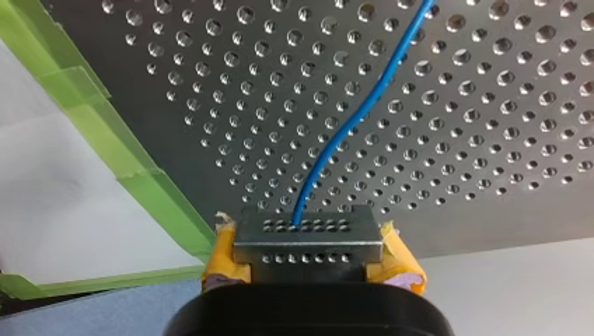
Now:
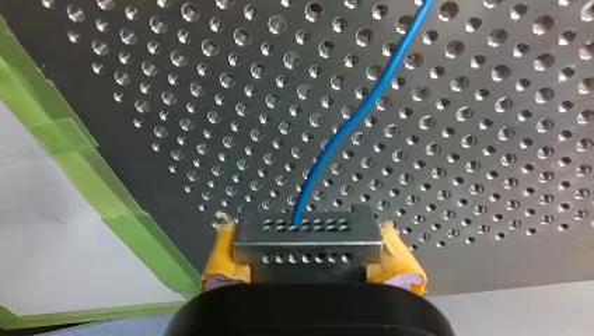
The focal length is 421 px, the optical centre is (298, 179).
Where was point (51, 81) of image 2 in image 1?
[59, 25]
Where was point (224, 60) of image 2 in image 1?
out of view
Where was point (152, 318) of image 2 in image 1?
[169, 285]
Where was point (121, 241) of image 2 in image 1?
[136, 202]
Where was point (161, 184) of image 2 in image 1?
[177, 137]
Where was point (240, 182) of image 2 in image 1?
[259, 133]
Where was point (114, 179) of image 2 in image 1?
[128, 134]
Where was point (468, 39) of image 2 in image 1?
out of view
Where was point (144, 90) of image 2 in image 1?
[158, 31]
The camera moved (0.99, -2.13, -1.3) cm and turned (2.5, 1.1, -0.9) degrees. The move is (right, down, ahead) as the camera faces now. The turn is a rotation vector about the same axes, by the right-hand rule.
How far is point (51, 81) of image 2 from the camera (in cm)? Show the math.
Match in image 1: (59, 25)
Lens distortion: small
Without the rotation = (59, 25) rotated by (-2.5, -1.1, 0.9) degrees = (54, 40)
Parallax in y = 40 - 81 = -41 px
Pixels from centre = 40 - 179 = -139 px
Depth = (focal length × move down - pixels from centre × move ahead) / parallax = (421 × (-2.13) - (-139) × (-1.3)) / (-41) = (-896.73 - 180.7) / (-41) = -1077.43 / (-41) = 26.3 cm
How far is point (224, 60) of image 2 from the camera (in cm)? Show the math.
Match in image 1: out of view, so can't triangulate
Estimated depth ≈ 23.4 cm
